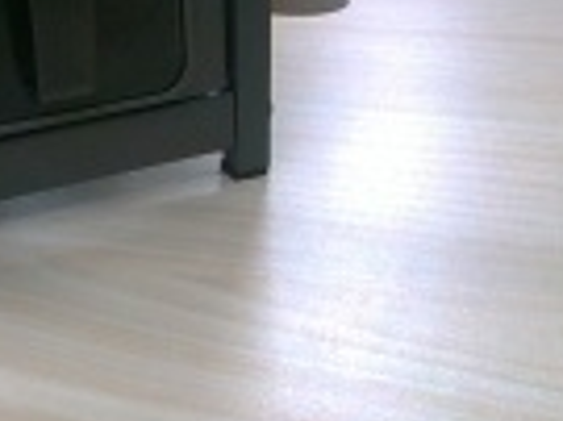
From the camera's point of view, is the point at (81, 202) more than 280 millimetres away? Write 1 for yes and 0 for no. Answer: 0
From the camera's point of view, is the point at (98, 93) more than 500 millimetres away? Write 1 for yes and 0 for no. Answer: 0
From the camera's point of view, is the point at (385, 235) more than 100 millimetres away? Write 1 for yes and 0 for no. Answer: 1
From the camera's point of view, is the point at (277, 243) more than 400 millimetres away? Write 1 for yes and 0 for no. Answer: 0
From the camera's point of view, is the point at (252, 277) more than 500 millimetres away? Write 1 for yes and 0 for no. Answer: 0
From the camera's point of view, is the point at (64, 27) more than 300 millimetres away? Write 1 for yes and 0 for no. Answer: 0
